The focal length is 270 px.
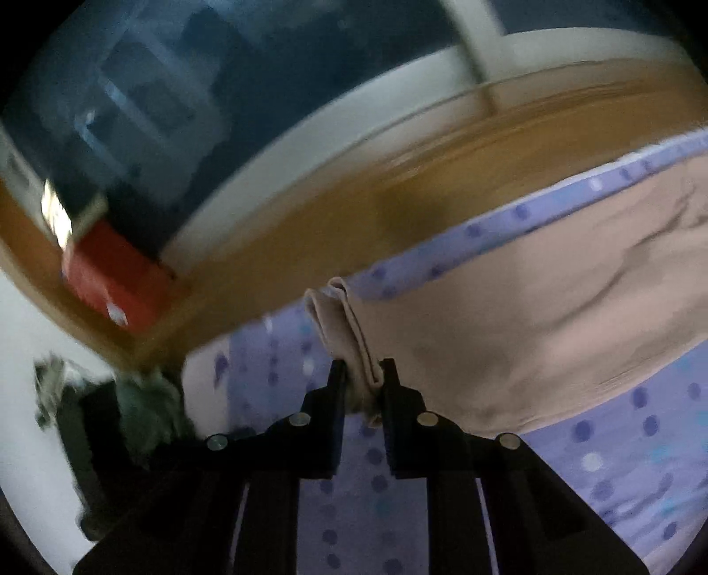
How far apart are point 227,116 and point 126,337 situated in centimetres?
41.6

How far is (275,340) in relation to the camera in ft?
0.816

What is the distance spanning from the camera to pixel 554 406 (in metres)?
0.098

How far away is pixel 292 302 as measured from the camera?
0.257m

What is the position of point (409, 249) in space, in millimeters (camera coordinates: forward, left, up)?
(216, -44, 39)

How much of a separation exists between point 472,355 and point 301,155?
0.275m

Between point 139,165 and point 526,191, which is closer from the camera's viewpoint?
point 526,191

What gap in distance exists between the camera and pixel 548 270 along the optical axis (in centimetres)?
13.0

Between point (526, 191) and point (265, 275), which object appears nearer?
point (526, 191)

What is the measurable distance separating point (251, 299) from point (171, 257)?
24.7 centimetres

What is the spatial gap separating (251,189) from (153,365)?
0.324m

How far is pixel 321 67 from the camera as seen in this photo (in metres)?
0.210

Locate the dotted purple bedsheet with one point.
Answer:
(620, 451)

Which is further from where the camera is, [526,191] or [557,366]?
[526,191]

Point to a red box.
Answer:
[115,279]

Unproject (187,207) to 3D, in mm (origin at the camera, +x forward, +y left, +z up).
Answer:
(318, 240, 127)

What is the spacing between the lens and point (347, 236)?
0.695 ft

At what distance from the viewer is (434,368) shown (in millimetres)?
135

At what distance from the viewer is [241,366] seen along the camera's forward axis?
25.5cm

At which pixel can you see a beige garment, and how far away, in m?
(531, 319), 0.125 m
